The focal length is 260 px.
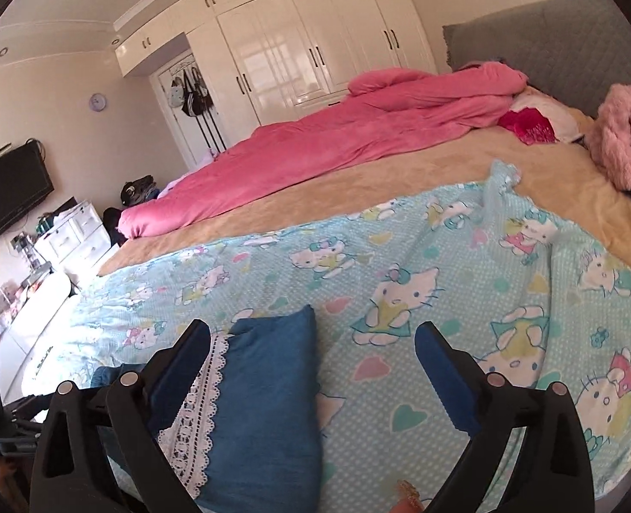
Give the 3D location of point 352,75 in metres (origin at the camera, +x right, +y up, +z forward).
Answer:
(0.374, 1.816, 2.173)

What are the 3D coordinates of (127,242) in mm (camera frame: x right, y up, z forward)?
(-922, 64, 1045)

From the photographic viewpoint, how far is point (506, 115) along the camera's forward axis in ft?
2.233

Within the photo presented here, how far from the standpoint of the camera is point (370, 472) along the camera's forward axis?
0.482 ft

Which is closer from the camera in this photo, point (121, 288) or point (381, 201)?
point (381, 201)

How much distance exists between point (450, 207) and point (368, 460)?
387 millimetres

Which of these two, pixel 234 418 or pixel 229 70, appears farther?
pixel 229 70

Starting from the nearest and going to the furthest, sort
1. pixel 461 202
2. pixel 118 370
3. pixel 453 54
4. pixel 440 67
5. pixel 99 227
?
pixel 118 370
pixel 461 202
pixel 453 54
pixel 99 227
pixel 440 67

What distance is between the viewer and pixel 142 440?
1.61 inches

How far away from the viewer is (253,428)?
20.2 centimetres

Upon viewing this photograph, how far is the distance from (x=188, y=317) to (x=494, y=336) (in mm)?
444

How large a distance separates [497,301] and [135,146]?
131.07 inches

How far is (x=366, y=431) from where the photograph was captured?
0.584 ft

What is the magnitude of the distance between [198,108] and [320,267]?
3.433 metres

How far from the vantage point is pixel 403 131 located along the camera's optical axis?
78.9cm

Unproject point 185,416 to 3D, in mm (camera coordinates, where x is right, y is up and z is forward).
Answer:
(-135, -169, 213)

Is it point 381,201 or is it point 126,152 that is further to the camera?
point 126,152

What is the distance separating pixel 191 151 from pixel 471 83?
3525 millimetres

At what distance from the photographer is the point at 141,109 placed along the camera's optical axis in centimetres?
237.5

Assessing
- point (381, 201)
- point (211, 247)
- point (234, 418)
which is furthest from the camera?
point (211, 247)

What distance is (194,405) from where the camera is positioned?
0.223 m

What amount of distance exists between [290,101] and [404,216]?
2.482m

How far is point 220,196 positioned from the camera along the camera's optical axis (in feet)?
2.657
